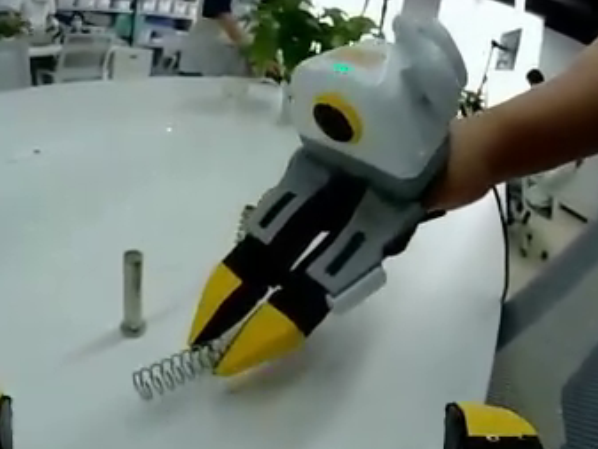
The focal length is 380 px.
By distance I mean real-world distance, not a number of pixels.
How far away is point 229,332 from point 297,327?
4.7 centimetres

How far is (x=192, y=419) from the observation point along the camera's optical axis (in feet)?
0.562

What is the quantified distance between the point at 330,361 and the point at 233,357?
8.6 centimetres

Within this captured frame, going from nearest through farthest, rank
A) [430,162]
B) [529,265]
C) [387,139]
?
[387,139]
[430,162]
[529,265]

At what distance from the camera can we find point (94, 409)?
0.157m

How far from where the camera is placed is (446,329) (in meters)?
0.293

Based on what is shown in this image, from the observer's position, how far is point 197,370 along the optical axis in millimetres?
194

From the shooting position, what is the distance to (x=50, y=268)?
240 mm

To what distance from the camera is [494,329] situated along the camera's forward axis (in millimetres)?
307

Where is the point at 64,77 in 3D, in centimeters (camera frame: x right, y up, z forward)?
(-174.7, 115.7, 230.1)

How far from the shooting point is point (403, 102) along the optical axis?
6.01 inches

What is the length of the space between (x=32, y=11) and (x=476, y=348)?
4096mm

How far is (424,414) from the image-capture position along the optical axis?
0.683ft

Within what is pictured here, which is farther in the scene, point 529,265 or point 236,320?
point 529,265

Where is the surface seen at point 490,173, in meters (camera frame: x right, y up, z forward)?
(0.121, 0.032, 0.212)

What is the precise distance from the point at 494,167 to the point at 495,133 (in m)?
0.021

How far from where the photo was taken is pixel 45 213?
304mm

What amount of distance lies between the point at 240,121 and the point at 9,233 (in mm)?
581

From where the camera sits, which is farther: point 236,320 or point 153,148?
point 153,148

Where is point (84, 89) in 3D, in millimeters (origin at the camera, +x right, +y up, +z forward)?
(-587, 387, 877)

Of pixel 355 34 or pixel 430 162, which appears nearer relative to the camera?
pixel 430 162

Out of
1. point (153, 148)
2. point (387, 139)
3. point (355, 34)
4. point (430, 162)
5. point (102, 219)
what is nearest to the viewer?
point (387, 139)

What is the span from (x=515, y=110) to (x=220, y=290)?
215 millimetres
